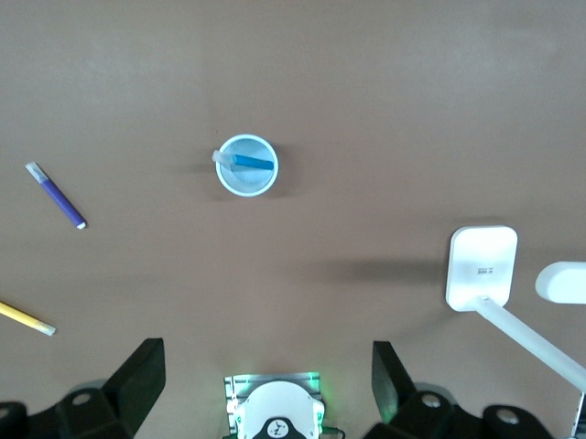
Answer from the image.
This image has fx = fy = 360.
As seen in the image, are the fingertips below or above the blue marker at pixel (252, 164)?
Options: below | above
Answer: below
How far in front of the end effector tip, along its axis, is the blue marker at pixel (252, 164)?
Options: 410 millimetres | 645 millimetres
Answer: 410 millimetres
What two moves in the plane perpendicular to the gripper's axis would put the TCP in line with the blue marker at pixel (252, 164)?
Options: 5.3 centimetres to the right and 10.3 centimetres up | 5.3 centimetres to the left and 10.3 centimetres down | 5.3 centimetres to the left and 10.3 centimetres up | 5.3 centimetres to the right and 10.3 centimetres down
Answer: 5.3 centimetres to the left and 10.3 centimetres up
